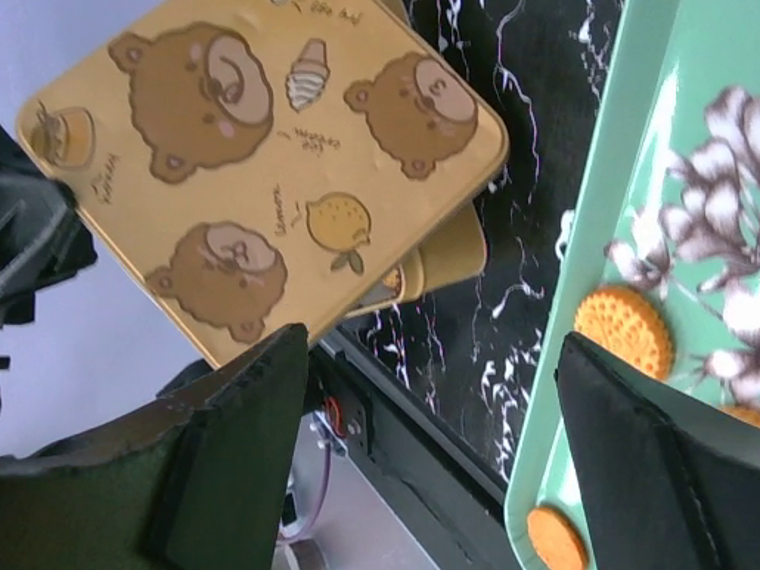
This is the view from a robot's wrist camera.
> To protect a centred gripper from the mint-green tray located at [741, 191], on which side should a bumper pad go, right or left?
Right
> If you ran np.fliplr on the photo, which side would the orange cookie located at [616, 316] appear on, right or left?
Left
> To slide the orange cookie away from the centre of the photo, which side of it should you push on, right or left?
Left
